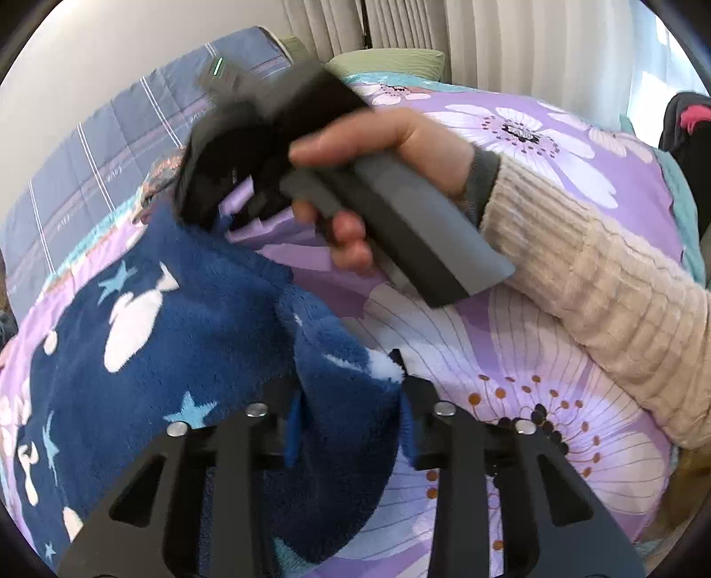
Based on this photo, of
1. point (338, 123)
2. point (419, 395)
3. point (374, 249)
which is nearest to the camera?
point (419, 395)

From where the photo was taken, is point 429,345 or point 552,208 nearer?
point 552,208

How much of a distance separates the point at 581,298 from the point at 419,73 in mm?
937

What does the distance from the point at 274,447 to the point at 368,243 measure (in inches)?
4.12

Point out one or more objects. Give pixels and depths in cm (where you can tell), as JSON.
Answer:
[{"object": "navy fleece garment", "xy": [186, 338]}, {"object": "blue plaid quilt", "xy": [111, 146]}, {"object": "purple flowered bedspread", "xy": [555, 391], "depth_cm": 11.0}, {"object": "green pillow", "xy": [390, 62], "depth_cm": 70.8}]

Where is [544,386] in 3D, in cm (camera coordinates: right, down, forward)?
(10.4, 5.1, 11.4)

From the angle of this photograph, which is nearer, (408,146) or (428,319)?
(408,146)

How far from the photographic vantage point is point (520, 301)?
14.7 centimetres

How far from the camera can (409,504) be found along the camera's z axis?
0.317 feet

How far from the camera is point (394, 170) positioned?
0.127 m

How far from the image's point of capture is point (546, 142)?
245 mm

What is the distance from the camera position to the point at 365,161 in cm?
12.8

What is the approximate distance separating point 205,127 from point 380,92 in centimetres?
58.8

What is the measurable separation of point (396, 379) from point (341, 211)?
3.24 inches

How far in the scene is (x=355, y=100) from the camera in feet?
0.374

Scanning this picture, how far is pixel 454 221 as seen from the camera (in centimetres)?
12.1

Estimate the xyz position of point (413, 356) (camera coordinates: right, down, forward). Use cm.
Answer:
(3.4, 3.5, 14.3)

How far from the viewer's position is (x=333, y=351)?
0.093 m
